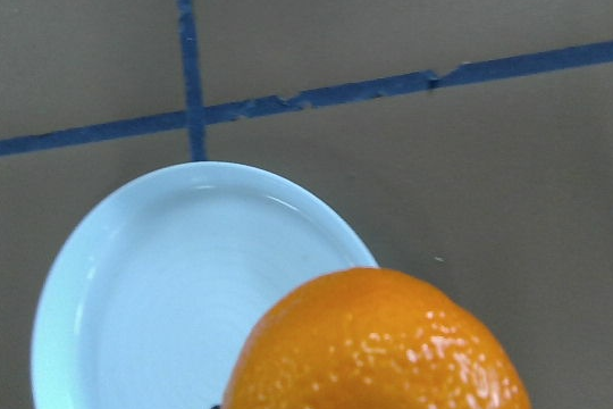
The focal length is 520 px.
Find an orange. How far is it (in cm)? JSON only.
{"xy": [377, 345], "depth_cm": 10.0}
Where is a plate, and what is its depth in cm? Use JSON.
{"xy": [173, 290], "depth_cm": 27.2}
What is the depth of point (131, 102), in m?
0.296
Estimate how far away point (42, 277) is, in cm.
29.4
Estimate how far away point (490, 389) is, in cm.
10.5
